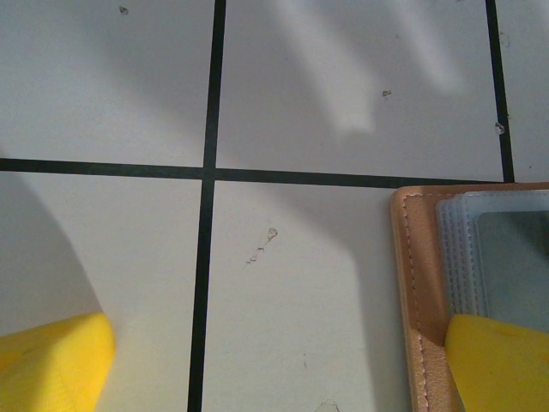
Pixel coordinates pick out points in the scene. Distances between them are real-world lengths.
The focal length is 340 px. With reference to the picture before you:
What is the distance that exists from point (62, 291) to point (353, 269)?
0.281 ft

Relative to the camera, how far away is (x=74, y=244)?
0.099 m

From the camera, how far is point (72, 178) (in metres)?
0.103

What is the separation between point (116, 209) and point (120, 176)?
0.010 metres

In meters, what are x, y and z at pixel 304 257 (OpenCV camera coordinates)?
(0.009, 0.015, 0.103)

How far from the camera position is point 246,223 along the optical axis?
10.4cm

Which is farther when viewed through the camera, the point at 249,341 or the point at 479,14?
the point at 479,14

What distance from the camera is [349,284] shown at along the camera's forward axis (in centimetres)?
10.3

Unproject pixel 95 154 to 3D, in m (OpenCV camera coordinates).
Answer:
(-0.055, -0.016, 0.104)

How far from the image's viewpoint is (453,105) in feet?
0.382

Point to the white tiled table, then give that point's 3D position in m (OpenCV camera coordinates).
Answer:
[343,69], at (0.024, -0.048, 0.116)

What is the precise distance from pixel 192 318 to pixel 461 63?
0.125 metres

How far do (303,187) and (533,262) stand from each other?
6.9cm

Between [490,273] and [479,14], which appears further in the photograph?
[479,14]

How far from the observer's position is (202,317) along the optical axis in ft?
0.322

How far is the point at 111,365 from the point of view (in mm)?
94

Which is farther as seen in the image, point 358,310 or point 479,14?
point 479,14

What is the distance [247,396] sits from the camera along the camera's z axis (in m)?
0.095
